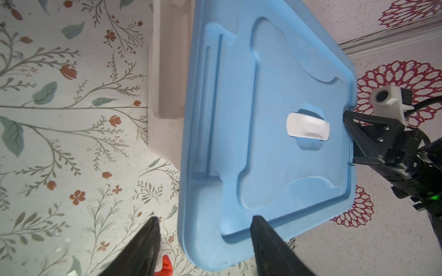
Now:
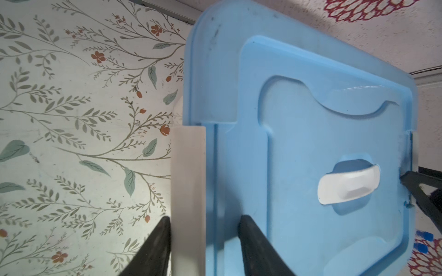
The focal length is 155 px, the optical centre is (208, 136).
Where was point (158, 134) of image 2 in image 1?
[58, 77]
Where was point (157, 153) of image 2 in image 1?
[58, 101]
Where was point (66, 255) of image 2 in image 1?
out of view
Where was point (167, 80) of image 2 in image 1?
[66, 6]
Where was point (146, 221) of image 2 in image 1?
[51, 187]
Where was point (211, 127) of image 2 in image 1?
moved
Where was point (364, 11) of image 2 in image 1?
out of view
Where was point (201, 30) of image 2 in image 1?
out of view
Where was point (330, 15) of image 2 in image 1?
out of view
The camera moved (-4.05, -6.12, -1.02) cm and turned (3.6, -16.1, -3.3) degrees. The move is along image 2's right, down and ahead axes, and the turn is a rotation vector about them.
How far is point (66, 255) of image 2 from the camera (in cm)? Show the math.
Match in image 1: out of view, so can't triangulate
Depth by eye ≈ 20.2 cm
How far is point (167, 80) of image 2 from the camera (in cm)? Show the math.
Match in image 1: (66, 6)
Lens distortion: small, but non-square pixels can throw off triangulation
Depth by eye ≈ 25.3 cm
